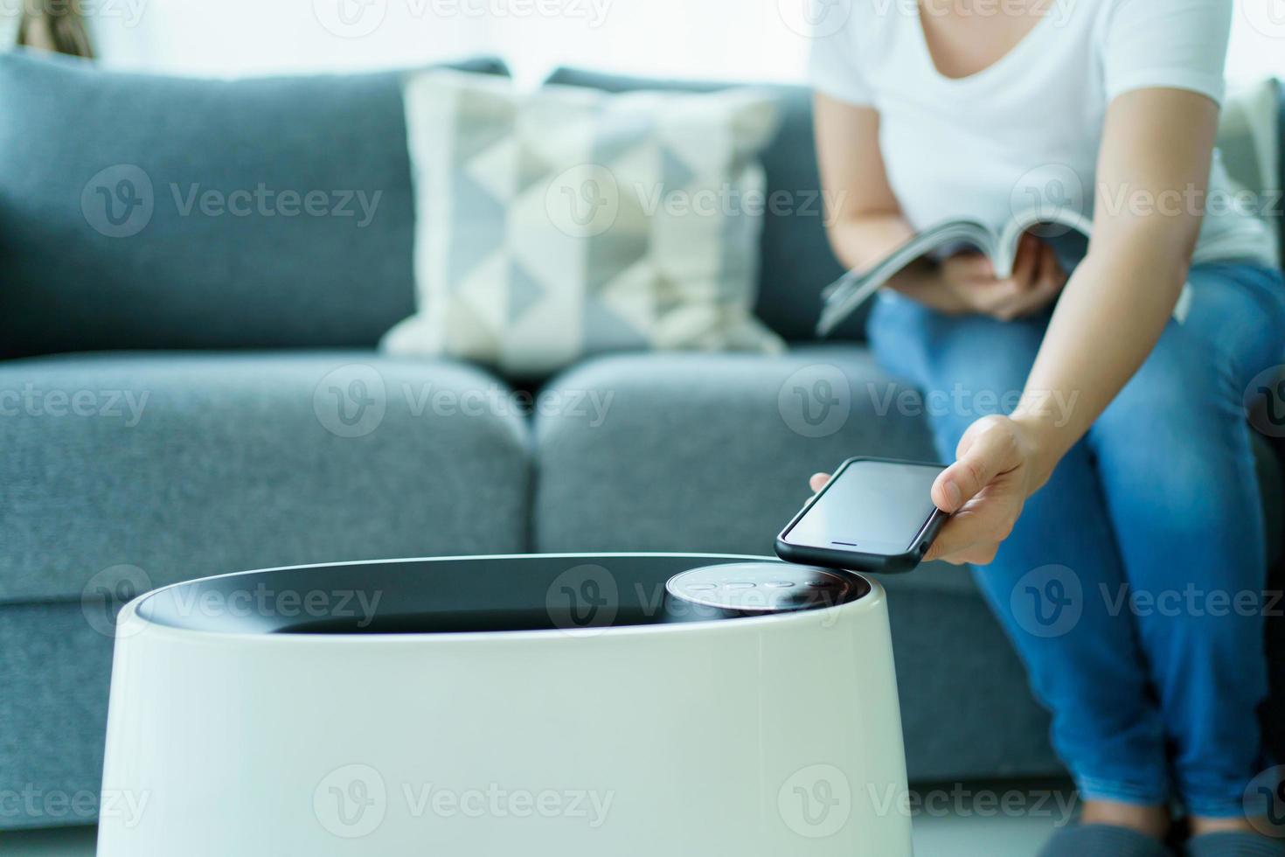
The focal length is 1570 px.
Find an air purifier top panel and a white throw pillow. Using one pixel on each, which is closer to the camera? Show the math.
Air purifier top panel: pixel (496, 595), depth ≈ 103.8 cm
White throw pillow: pixel (582, 219), depth ≈ 211.4 cm
Compare the depths: 103.8 < 211.4
Closer: air purifier top panel
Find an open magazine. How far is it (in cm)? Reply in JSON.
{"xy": [945, 244], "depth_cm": 156.4}
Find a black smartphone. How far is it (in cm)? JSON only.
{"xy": [867, 518], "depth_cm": 105.1}
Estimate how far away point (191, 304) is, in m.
2.209
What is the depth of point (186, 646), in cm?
88.9
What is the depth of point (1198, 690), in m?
1.384
